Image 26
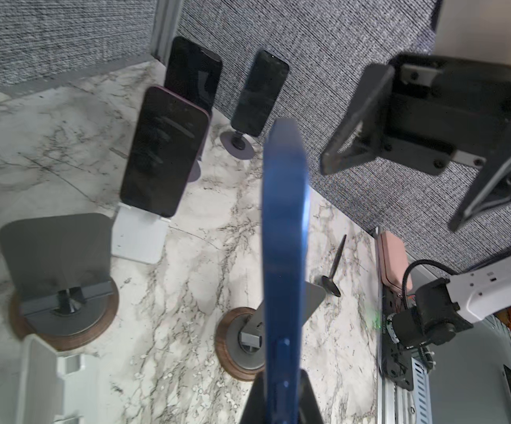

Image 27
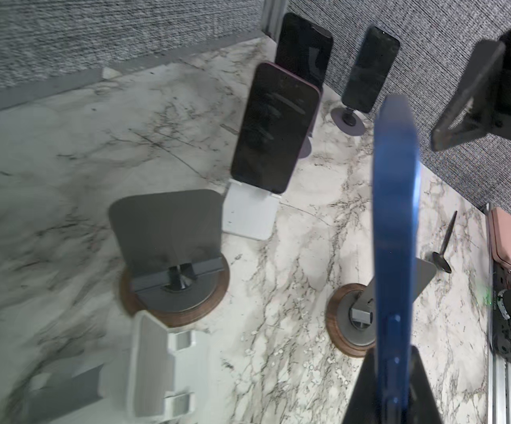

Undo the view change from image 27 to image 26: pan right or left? left
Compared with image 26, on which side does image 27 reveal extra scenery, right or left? left
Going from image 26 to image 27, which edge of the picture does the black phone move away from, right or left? left
